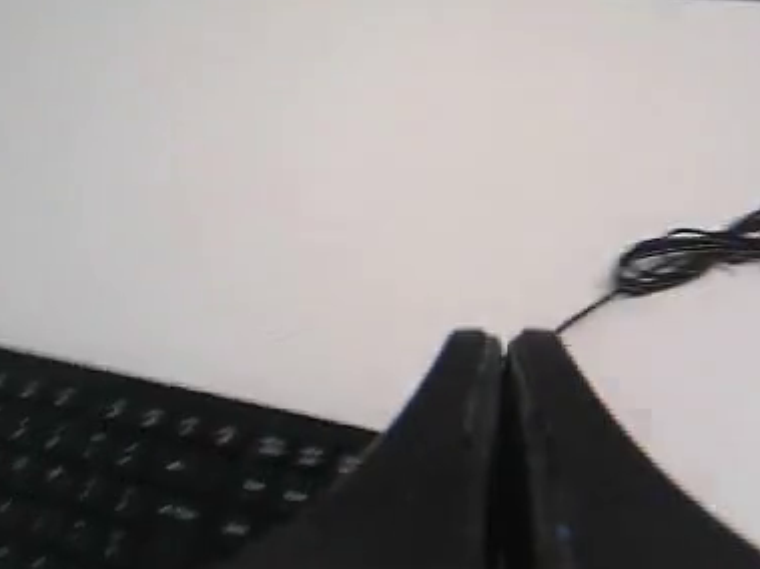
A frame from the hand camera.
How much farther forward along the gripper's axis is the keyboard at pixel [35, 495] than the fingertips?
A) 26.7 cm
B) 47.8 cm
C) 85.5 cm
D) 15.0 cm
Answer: A
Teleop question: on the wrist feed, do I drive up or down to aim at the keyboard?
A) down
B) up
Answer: A
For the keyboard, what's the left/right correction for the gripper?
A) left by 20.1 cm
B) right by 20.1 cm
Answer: A
